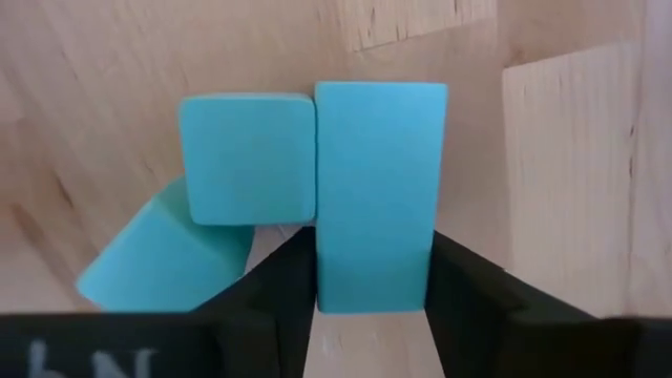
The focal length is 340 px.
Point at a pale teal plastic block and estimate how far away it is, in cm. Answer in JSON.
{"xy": [381, 119], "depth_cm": 7.8}
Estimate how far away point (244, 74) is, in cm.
9.7
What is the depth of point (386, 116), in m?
0.078
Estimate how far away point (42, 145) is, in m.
0.097
